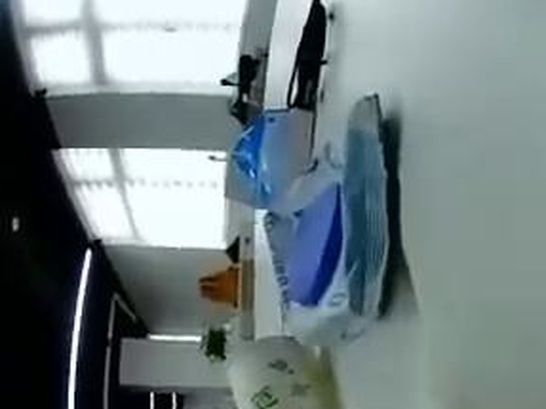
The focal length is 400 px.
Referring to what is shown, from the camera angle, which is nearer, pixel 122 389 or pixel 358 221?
pixel 358 221

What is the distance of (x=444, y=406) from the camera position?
117mm

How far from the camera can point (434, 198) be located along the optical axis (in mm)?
141

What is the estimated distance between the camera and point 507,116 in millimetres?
100

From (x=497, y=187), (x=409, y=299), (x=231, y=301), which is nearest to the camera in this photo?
(x=497, y=187)

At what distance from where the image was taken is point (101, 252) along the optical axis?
5404 mm

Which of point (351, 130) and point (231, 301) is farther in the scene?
point (231, 301)

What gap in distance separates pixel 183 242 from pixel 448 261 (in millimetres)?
5283

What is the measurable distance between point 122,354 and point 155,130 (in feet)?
14.093

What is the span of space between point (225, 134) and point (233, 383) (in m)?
3.421

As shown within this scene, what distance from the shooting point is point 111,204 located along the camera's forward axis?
4616mm

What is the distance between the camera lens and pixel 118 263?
18.574 ft

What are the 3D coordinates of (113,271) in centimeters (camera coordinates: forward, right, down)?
(588.2, -252.4, 91.0)

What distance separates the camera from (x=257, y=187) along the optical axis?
0.401 meters

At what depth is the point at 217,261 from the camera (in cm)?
557.6

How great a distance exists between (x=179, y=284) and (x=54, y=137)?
128.90 inches

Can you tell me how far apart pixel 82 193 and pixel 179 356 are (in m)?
3.212

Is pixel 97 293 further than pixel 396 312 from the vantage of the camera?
Yes

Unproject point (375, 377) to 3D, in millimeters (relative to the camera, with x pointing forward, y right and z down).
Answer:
(183, 49, 86)

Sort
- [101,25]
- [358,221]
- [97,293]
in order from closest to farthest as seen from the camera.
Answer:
[358,221] < [101,25] < [97,293]

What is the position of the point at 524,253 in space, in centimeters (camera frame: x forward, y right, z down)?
(8.8, 6.3, 1.1)

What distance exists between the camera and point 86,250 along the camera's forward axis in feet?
16.510

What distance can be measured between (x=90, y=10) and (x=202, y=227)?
3.060 meters
